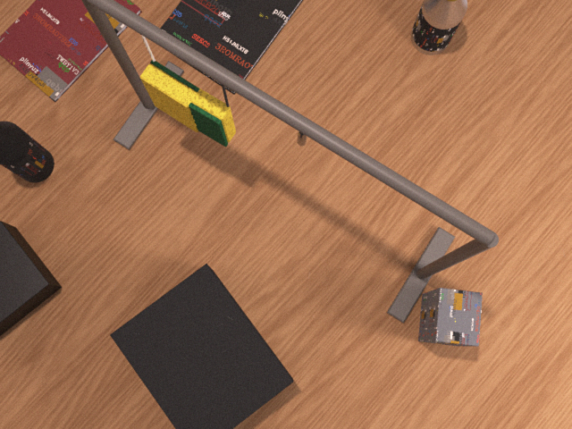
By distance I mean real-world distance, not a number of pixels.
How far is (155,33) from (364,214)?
49.9 cm

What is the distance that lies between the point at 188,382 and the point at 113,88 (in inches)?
19.76

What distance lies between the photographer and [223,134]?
0.930 meters

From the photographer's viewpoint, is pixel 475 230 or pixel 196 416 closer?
pixel 475 230

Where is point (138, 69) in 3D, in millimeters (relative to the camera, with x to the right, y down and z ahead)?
(-245, -242, 1194)

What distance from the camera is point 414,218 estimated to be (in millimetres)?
1151

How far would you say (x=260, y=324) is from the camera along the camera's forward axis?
1120mm

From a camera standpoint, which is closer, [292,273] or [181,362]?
[181,362]

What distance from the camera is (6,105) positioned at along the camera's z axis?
1.182 meters

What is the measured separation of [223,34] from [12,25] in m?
0.354

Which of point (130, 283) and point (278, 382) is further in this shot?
point (130, 283)

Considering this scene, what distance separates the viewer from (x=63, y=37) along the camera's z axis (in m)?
1.191

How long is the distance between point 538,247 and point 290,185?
0.407 metres

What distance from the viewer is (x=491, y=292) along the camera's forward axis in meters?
1.130

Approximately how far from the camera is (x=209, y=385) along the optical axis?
3.304 feet

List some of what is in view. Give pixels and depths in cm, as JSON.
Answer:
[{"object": "sponge", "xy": [170, 93], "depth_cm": 88.7}]

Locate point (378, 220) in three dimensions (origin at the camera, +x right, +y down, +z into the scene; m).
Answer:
(0.148, 0.009, 1.150)

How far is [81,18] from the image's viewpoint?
3.928 feet
